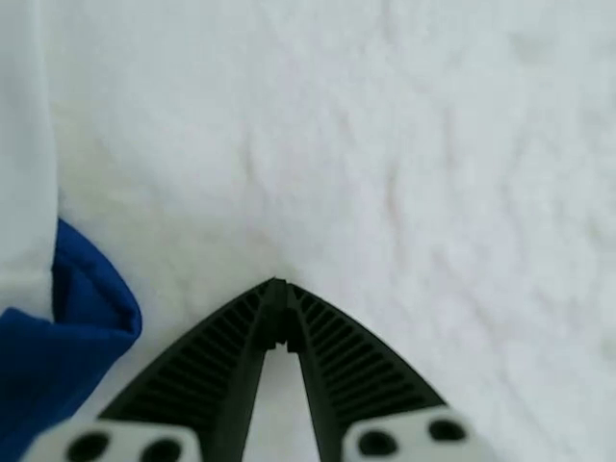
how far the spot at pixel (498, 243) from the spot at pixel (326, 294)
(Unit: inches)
About 1.9 in

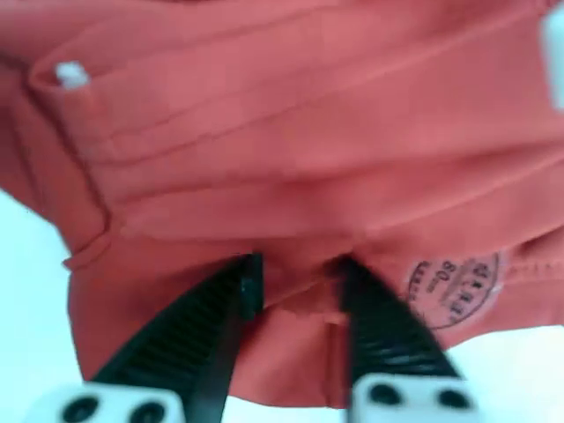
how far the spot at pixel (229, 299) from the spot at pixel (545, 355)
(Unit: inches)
About 5.5 in

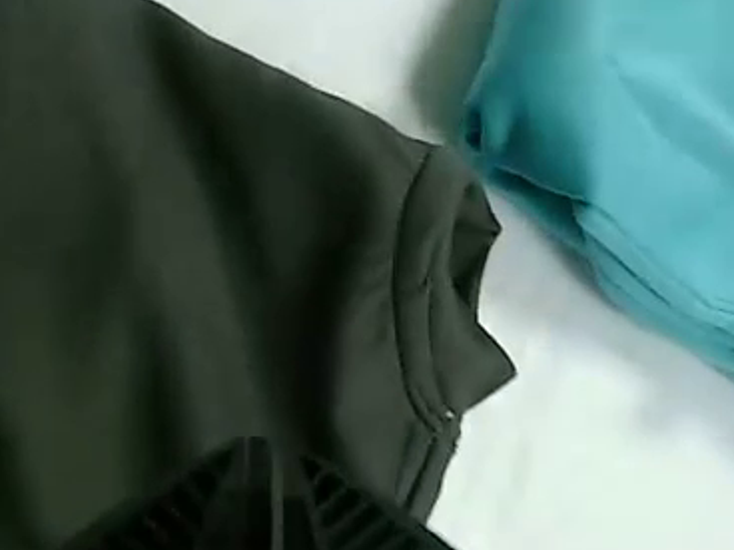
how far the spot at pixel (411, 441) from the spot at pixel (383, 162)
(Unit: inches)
About 2.6 in

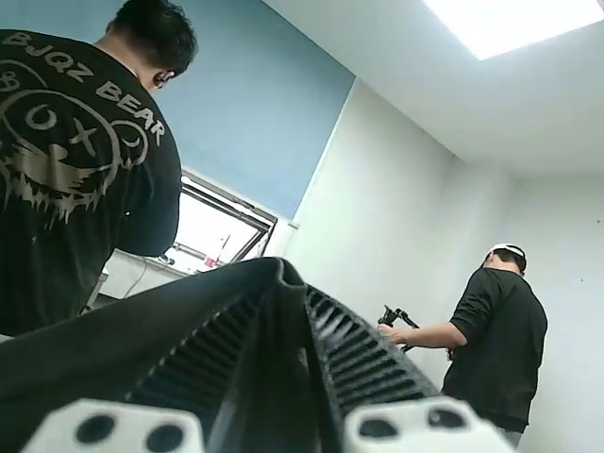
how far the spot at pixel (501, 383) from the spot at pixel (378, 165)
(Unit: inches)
About 80.6 in

